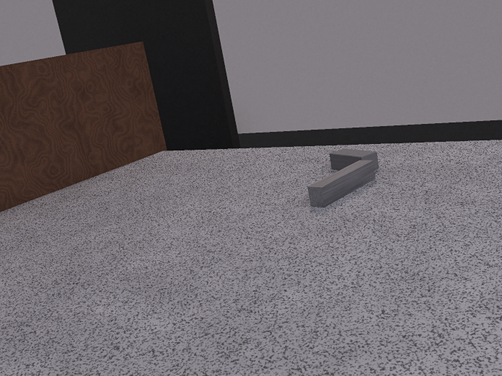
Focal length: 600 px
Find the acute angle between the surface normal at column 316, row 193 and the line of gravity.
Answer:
90°
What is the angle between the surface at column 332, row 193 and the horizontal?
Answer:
90°
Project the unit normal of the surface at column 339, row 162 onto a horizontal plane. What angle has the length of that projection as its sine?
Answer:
90°
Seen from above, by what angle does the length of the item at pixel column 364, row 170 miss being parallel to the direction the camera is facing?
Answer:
45°
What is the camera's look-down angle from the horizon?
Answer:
15°
